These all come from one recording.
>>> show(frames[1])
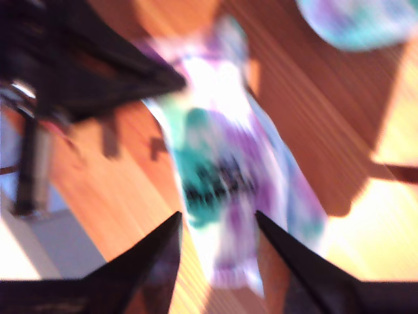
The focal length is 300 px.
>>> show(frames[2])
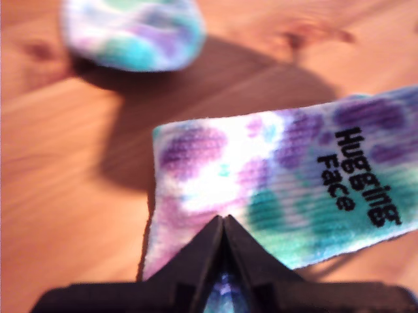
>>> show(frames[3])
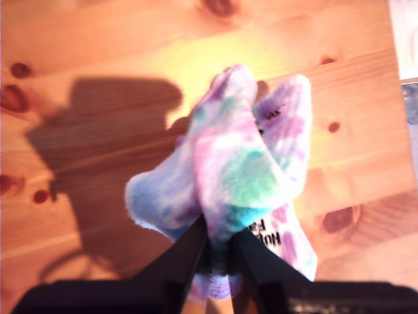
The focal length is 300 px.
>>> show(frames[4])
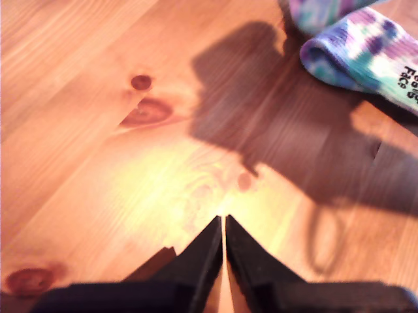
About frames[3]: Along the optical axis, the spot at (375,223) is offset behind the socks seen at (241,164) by 18 cm.
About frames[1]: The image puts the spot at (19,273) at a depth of 29 cm.
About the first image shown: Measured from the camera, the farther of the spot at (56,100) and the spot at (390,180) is the spot at (390,180).
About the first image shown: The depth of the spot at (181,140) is 20 cm.
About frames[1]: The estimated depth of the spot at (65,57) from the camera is 16 cm.
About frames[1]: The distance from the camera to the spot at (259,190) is 19 cm.
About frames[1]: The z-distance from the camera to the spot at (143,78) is 19 cm.
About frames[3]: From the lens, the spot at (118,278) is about 29 cm away.
